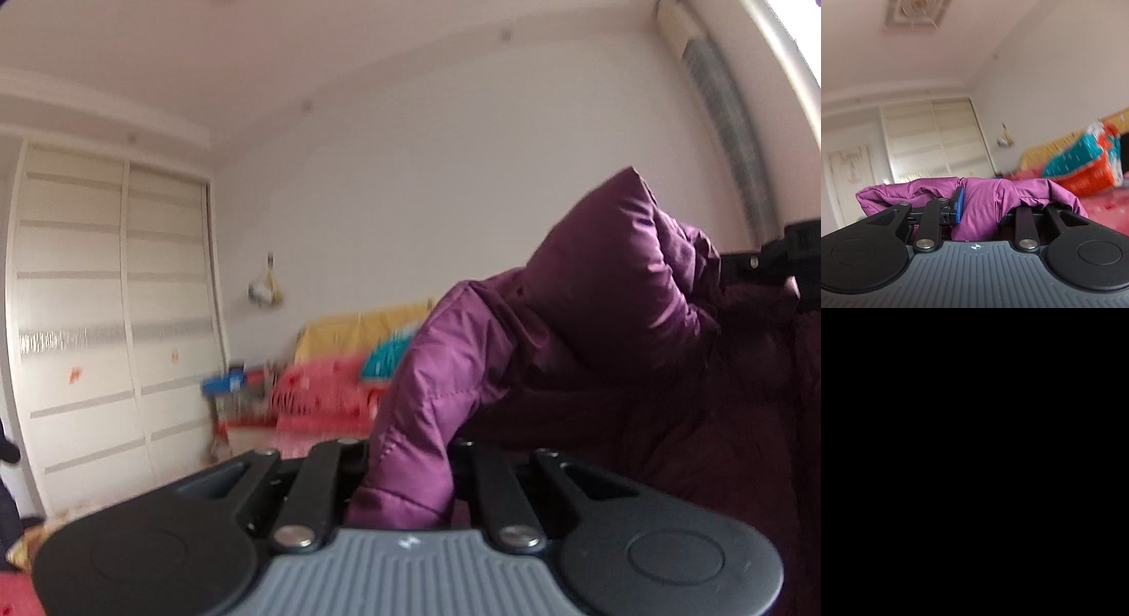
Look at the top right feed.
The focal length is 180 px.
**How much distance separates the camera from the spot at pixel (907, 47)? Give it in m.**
Its depth is about 1.650m.

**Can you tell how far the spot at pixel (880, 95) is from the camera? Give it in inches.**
88.6in, roughly.

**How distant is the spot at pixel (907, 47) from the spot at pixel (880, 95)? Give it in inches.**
I get 37.3in.

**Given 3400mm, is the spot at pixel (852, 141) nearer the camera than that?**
Yes

